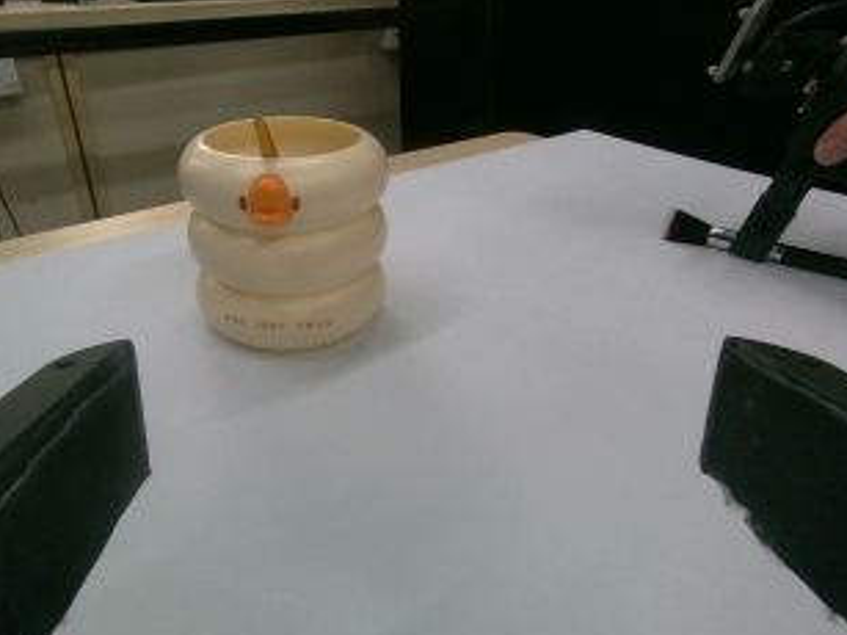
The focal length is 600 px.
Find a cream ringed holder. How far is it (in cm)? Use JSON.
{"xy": [285, 233], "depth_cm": 27.1}
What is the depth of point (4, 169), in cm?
129.9
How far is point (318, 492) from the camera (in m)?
0.229
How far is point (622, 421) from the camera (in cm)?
26.4
